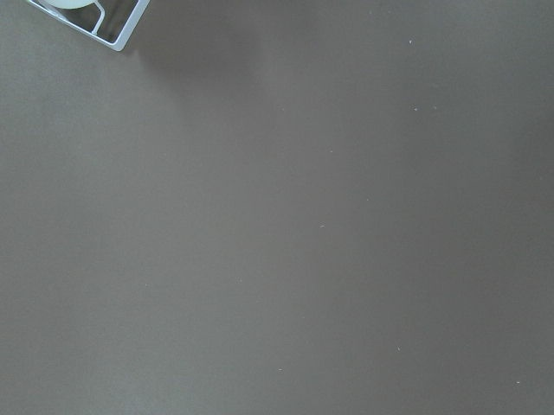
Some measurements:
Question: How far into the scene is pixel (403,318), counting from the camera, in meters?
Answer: Roughly 0.373 meters.

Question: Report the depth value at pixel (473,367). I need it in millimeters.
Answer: Roughly 368 millimeters.

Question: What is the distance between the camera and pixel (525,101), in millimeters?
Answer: Roughly 376 millimeters.

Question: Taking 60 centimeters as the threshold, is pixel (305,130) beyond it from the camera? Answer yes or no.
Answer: No.

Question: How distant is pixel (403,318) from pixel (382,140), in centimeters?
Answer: Roughly 16.8 centimeters.

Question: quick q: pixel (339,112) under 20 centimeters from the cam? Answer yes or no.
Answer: No.

